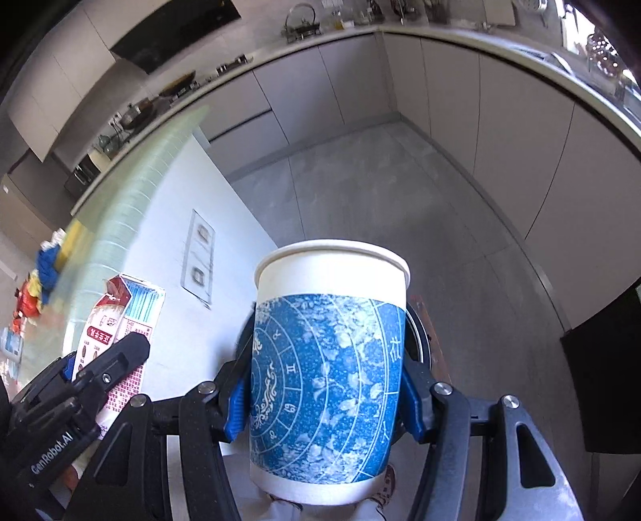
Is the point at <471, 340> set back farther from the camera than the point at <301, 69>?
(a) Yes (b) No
(b) No
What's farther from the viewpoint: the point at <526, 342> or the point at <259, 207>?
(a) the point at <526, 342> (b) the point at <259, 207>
(b) the point at <259, 207>
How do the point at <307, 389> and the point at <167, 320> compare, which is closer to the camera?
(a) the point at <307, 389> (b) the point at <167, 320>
(a) the point at <307, 389>
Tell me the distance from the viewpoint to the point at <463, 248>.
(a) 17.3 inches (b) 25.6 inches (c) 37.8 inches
(c) 37.8 inches
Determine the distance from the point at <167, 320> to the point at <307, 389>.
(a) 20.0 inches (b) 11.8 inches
(b) 11.8 inches
